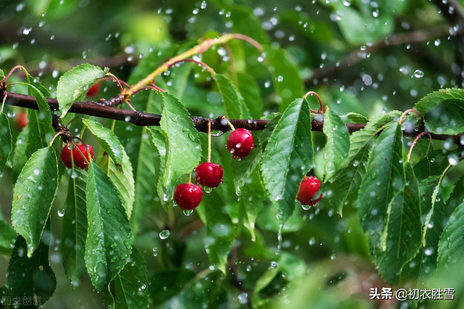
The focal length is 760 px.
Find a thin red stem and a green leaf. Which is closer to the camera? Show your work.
Thin red stem: at (197, 62), depth ≈ 51.4 cm
Green leaf: at (389, 204), depth ≈ 38.2 cm
Comparison: 38.2 < 51.4
Closer to the camera: green leaf
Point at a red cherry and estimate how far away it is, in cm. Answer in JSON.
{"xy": [240, 143], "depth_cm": 42.1}
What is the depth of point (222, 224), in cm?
51.0
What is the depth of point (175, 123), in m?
0.423
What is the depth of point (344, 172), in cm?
42.7
